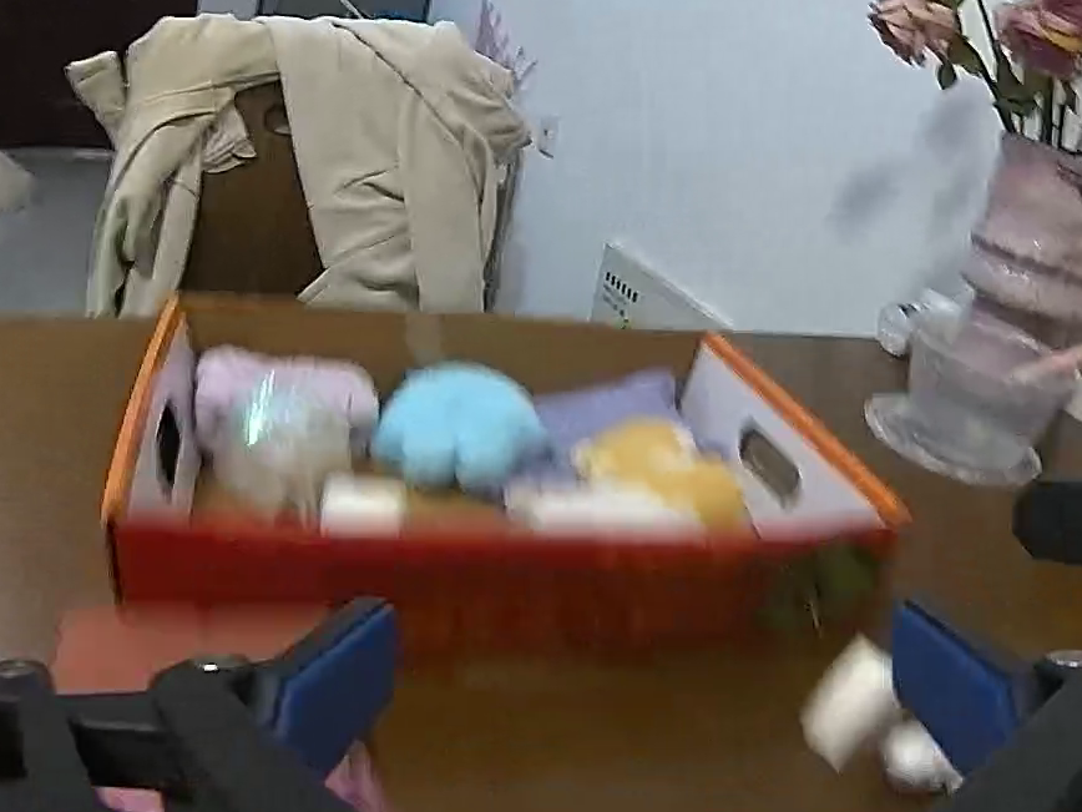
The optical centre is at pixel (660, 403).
I need the 3D location of the beige coat in the camera's coordinate frame (x right, y down, z forward). What is it in centimetres?
-39.4, -26.8, 108.1

Can you work out the 3D position of the blue plush relative to the camera? Please use x right, y down, z forward and give the numbers in centimetres.
-9.7, 2.3, 47.2

